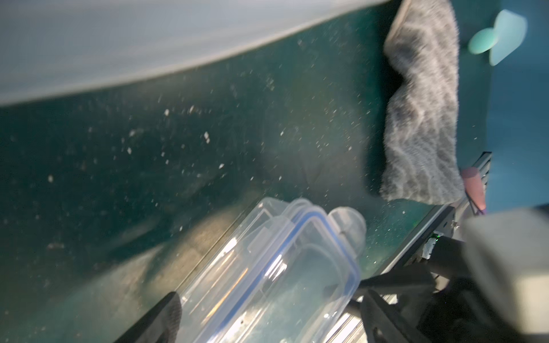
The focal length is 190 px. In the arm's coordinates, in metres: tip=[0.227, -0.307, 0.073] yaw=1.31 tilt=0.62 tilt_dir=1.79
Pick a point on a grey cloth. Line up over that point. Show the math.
Grey cloth: pixel (422, 103)
Where the gripper would land: (229, 244)
Offset right in the image: about 0.186 m
Offset up in the image: about 0.105 m
Image right, in the arm's axes = (cos(yaw), sin(yaw)) = (cos(1.31), sin(1.31)) = (0.258, 0.966)
Image up, in the arm's axes = (-sin(yaw), cos(yaw)) = (-0.966, 0.258)
Move = offset right * image right + offset up * image up = 0.186 * (0.258, 0.966) + 0.105 * (-0.966, 0.258) = (-0.053, 0.207) m
New position = tip + move = (0.227, -0.307) + (-0.053, 0.207) = (0.174, -0.100) m
Distance to move = sqrt((-0.053)^2 + 0.207^2) = 0.214 m
Lined up to begin with (within 0.02 m)? 0.214 >= 0.02, so no
